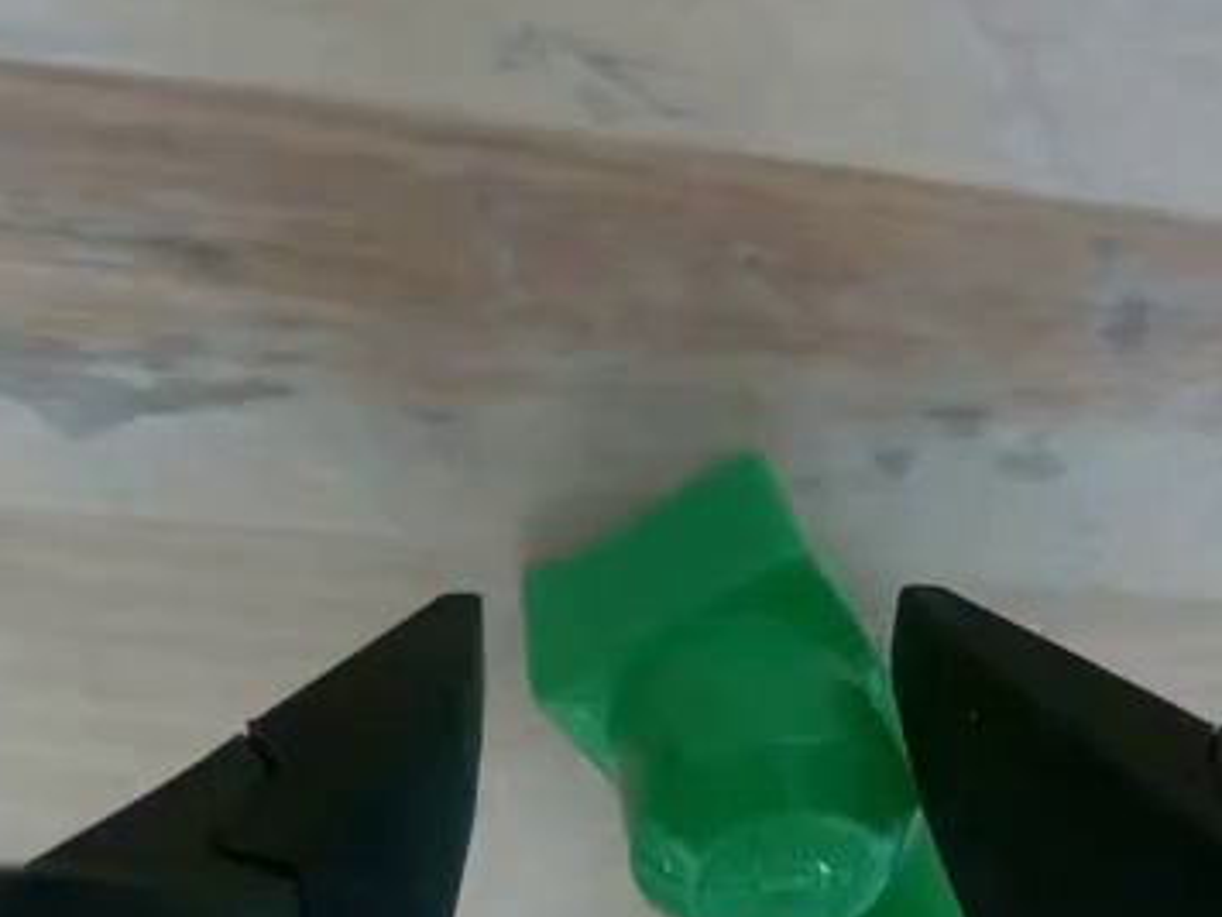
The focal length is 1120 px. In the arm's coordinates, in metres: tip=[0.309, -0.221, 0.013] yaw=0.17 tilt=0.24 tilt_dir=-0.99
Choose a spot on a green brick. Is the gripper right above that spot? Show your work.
Green brick: pixel (743, 746)
Going straight down, the gripper lands at: (685, 623)
Offset right in the picture ≈ 0.003 m
Offset up in the picture ≈ -0.001 m
Picture right, in the arm's axes = (cos(yaw), sin(yaw)) = (cos(0.17), sin(0.17)) = (0.986, 0.169)
Picture up, in the arm's axes = (-sin(yaw), cos(yaw)) = (-0.169, 0.986)
Move = offset right × picture right + offset up × picture up = 0.003 × (0.986, 0.169) + (-0.001) × (-0.169, 0.986) = (0.003, 0.000) m
Target = tip + move = (0.309, -0.221) + (0.003, 0.000) = (0.312, -0.221) m
Length of the move = √(0.003² + 0.000²) = 0.003 m
Lined up (within 0.02 m)? 0.003 < 0.02, so yes
